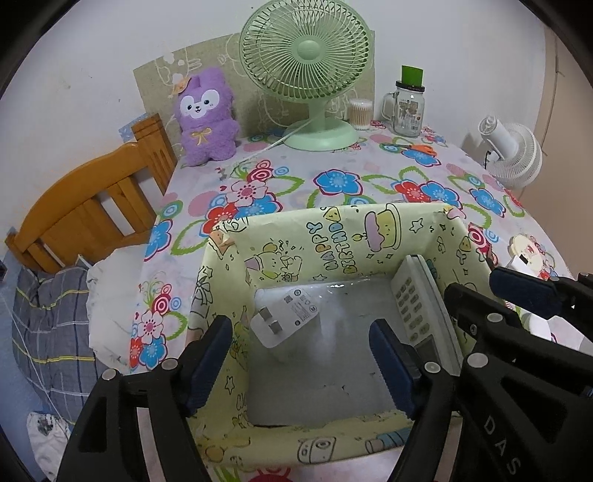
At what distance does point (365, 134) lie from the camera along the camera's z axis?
469 mm

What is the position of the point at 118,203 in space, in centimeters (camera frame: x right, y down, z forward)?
(-53.0, -16.5, 50.1)

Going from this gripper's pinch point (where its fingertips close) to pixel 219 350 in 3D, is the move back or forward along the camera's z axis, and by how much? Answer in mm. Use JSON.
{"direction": "back", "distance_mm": 38}

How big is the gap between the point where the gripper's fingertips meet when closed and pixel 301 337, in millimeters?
39

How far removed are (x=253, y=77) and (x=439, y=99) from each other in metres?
0.62

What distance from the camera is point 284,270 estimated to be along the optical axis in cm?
20.1

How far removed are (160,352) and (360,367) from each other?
0.671ft

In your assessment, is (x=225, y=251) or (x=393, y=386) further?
(x=225, y=251)

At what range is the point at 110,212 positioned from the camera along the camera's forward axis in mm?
533

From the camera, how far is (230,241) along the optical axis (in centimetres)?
16.6

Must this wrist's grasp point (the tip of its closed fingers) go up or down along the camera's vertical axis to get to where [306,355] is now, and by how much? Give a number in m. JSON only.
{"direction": "down", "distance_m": 0.049}

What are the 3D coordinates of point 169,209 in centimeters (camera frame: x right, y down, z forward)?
(-23.0, -8.9, 35.4)

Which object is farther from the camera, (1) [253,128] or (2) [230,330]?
(1) [253,128]

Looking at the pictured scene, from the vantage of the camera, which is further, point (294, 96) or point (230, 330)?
point (294, 96)

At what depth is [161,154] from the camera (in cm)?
44.1

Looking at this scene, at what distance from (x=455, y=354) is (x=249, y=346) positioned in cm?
16.9

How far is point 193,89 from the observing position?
0.35 meters

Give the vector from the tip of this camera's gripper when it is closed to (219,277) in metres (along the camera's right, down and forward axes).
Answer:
(-0.055, -0.022, 0.022)

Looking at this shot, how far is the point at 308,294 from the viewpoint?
221 millimetres

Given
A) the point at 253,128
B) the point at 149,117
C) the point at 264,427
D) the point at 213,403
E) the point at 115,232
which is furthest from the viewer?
the point at 115,232

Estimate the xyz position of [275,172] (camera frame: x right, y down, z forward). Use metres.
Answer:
(-0.041, -0.153, 0.383)

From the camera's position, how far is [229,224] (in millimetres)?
162

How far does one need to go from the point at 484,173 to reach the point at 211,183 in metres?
0.59

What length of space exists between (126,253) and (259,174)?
336 millimetres

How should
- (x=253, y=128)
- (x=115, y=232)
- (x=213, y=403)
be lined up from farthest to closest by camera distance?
(x=115, y=232)
(x=253, y=128)
(x=213, y=403)

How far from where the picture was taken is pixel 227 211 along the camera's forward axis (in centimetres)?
33.0

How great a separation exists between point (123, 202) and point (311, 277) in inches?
24.75
